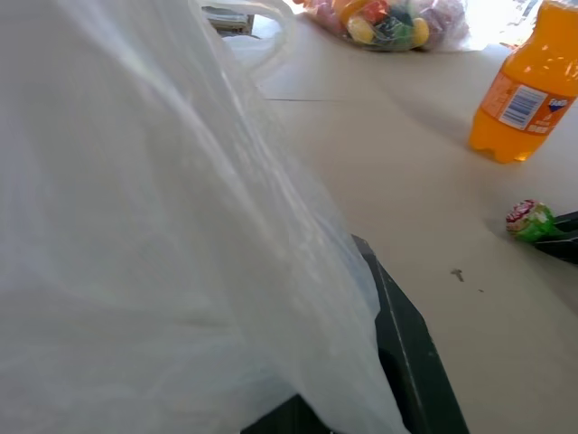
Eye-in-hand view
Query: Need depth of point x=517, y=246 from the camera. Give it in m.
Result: Estimated at 0.213 meters.
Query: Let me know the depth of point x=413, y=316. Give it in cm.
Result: Roughly 7.1 centimeters.
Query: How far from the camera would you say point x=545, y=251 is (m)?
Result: I'd estimate 0.214 meters.
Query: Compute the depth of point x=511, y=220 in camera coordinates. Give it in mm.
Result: About 223 millimeters from the camera.
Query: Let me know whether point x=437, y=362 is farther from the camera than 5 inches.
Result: no
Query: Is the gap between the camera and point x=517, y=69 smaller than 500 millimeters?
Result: yes
